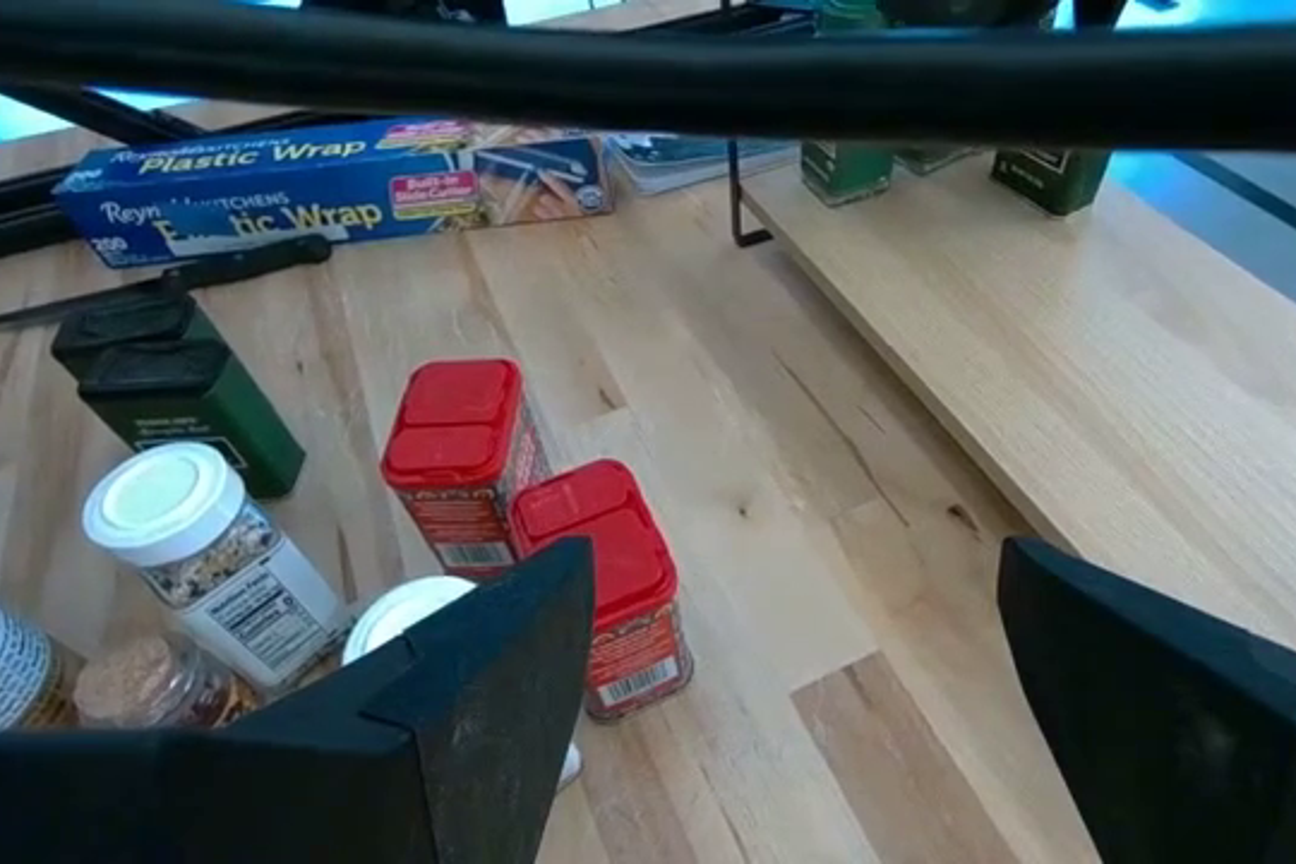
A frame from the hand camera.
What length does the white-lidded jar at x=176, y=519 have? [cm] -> 10.7 cm
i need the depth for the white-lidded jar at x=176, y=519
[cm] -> 25.2 cm
